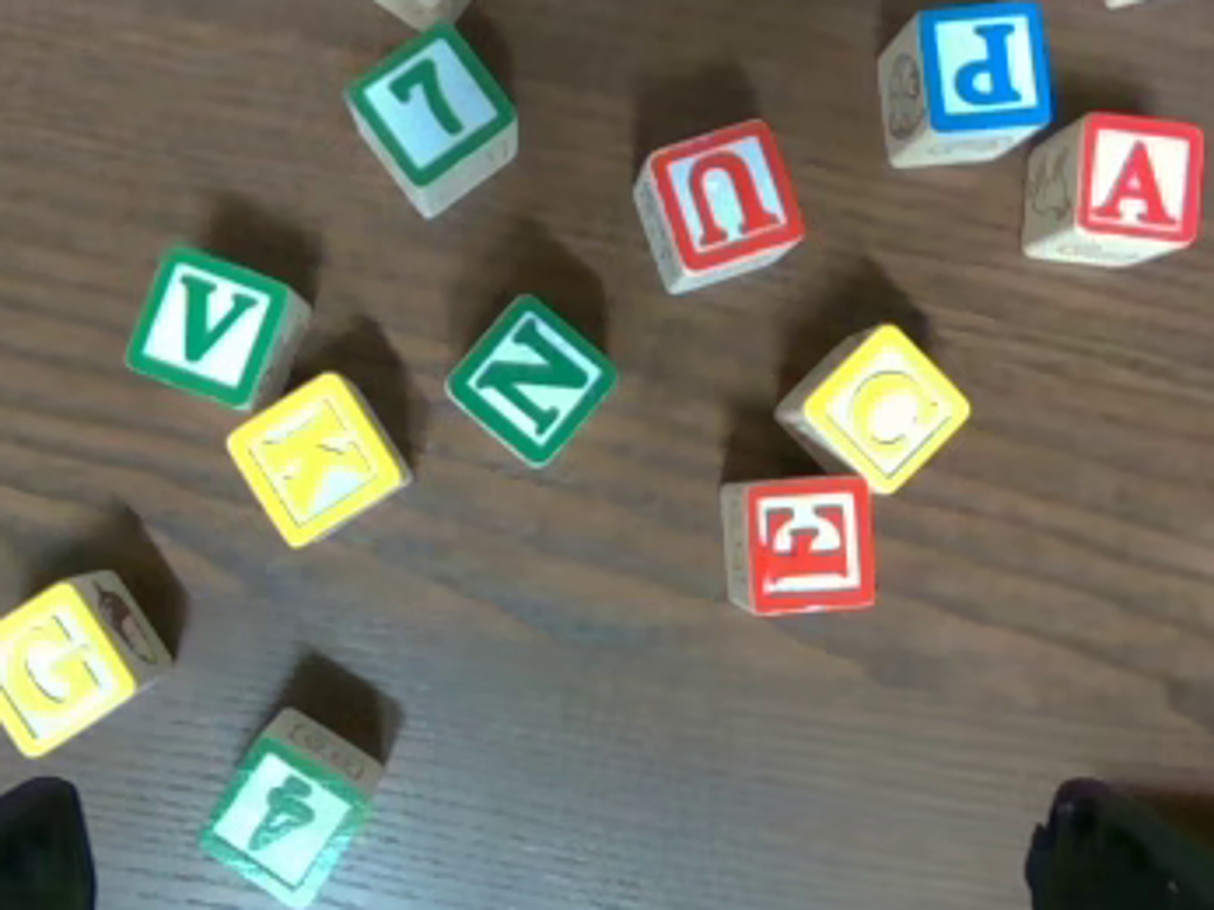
What's the minimum gripper opening that fits around the green block at (x=533, y=376) (meters)? Just the number. 0.029
Can I get the width of the yellow cube at (x=876, y=411) (meters)? Just the number. 0.033
Tell me the distance between the pale yellow-faced cube at (x=68, y=656) and the yellow cube at (x=876, y=411). Use meters. Just the number. 0.192
